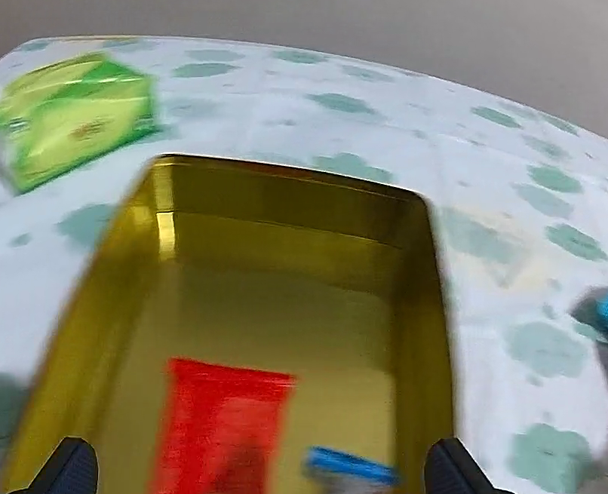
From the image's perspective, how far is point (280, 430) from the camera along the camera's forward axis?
7.87 inches

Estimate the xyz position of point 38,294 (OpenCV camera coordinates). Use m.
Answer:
(-0.161, 0.025, 0.250)

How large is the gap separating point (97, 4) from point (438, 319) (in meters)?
1.30

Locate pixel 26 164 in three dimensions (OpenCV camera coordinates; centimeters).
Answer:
(-20.1, -6.8, 29.7)

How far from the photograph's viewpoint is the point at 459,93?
549 millimetres

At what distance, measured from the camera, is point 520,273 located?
325 mm

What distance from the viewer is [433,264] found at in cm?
25.4

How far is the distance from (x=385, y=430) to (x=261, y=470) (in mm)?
73

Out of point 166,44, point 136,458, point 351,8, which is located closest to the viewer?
point 136,458

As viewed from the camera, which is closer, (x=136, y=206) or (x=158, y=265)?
(x=136, y=206)

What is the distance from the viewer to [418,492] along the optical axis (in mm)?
194

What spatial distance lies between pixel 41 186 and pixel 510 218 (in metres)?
0.38

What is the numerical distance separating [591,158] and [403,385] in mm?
457

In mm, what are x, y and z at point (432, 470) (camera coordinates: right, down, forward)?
(32, 51, 98)

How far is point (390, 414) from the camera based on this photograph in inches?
9.02

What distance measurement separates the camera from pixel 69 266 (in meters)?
0.27

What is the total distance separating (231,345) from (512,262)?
0.724 feet

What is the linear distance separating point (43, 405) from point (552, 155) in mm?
538

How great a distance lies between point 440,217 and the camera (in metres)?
0.35

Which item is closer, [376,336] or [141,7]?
[376,336]

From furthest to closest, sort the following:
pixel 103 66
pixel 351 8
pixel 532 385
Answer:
1. pixel 351 8
2. pixel 103 66
3. pixel 532 385

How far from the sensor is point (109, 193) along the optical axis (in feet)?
1.06

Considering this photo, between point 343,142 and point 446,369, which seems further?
point 343,142
